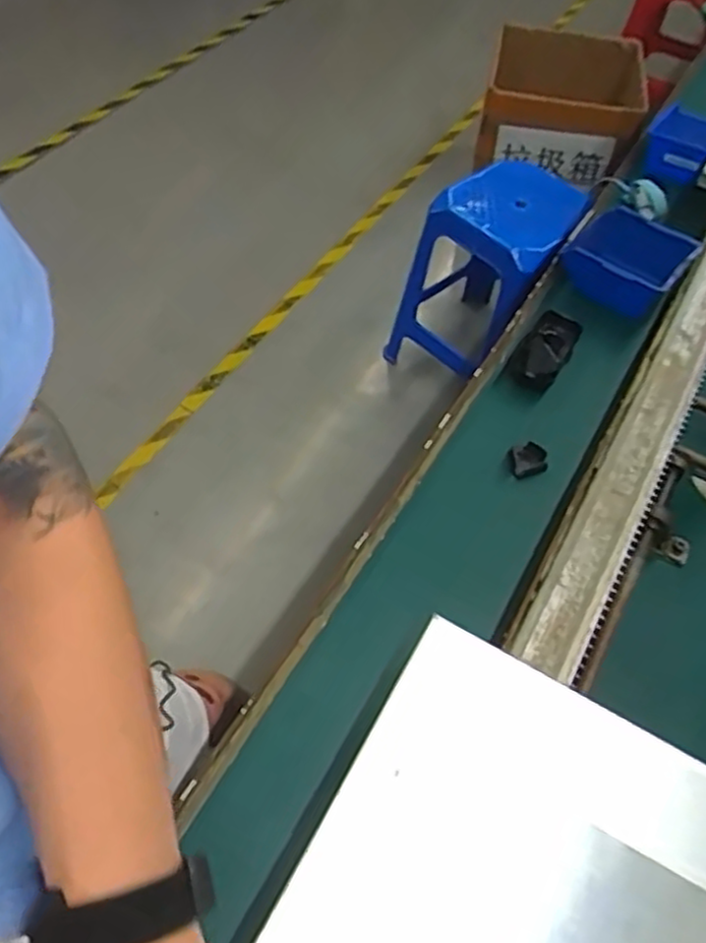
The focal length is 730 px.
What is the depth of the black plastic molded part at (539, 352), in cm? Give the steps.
Opposite edges: (568, 318), (519, 385)
Actual size ≈ 9.8 cm
Size in pixels = √((568 - 519)² + (385 - 318)²) = 83 px
Distance from the camera = focal length · actual size / size in pixels = 730 · 9.8 / 83 = 86.2 cm
